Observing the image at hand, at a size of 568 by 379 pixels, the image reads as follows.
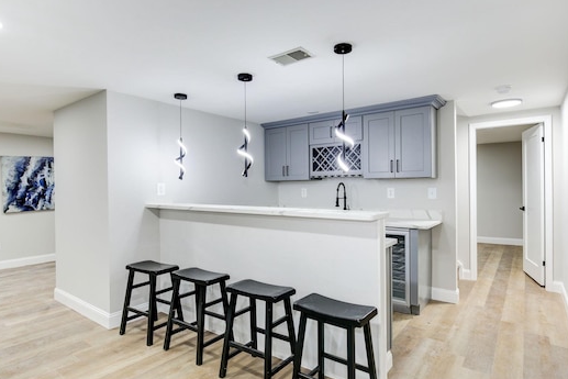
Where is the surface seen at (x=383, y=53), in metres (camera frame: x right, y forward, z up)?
(0.71, 2.38, 0.97)

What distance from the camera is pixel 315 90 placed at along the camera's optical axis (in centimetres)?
335

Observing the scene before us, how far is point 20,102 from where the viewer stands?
3733 mm

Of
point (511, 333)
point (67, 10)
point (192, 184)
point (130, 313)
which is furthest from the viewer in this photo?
point (192, 184)

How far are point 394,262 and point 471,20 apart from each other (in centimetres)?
240

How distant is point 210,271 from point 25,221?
187 inches

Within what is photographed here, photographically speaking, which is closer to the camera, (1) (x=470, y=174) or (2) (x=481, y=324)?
(2) (x=481, y=324)

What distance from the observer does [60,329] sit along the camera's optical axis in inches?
133

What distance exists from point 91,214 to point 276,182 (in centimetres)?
258

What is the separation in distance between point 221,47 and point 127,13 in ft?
2.02

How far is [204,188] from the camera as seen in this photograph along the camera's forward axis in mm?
4306

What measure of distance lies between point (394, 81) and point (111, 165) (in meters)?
2.76

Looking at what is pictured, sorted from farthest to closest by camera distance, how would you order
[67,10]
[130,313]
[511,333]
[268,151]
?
[268,151]
[130,313]
[511,333]
[67,10]

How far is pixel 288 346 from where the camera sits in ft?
8.63

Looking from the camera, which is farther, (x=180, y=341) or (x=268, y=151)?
(x=268, y=151)

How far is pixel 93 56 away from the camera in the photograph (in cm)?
249

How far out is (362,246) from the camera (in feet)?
7.11

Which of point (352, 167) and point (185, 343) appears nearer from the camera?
point (185, 343)

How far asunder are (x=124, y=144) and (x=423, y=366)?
3271mm

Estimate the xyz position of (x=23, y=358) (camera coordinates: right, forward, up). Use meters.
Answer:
(-2.04, 2.82, -1.33)

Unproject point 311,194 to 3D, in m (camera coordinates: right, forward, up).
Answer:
(0.41, 4.94, -0.08)

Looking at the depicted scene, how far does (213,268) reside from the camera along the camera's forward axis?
10.2 feet

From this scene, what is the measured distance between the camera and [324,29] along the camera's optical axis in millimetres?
2031
